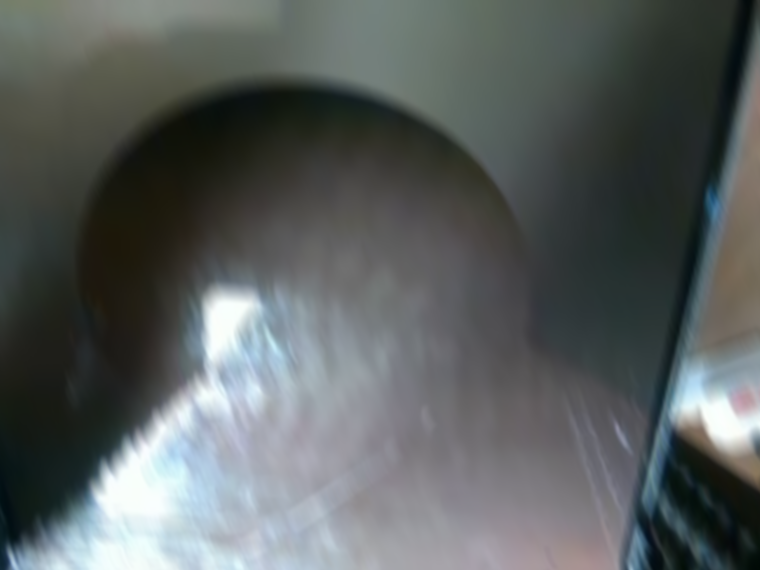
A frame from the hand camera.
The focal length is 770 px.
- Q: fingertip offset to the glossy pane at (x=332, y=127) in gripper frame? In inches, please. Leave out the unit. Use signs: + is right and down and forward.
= +0.0, -1.8, -0.1
